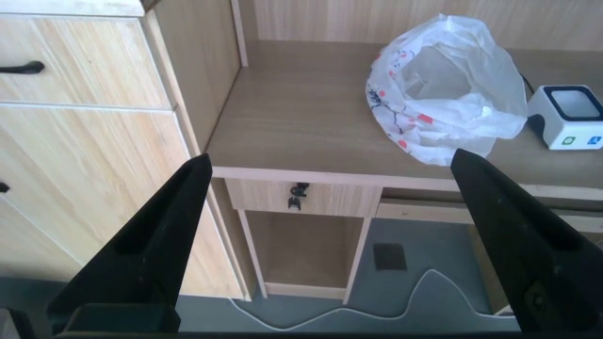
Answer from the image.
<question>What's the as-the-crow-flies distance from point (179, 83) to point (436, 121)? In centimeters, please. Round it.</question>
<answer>About 38 cm, straight-line.</answer>
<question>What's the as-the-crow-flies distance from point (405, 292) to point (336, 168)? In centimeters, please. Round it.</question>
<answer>About 71 cm, straight-line.</answer>
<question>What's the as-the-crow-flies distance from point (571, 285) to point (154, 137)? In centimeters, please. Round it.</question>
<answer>About 50 cm, straight-line.</answer>
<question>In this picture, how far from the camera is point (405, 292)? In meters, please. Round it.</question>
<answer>Its depth is about 1.03 m.</answer>
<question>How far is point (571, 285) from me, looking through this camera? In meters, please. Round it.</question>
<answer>Its depth is about 0.07 m.</answer>
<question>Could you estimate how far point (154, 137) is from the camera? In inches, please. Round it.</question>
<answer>19 in.</answer>
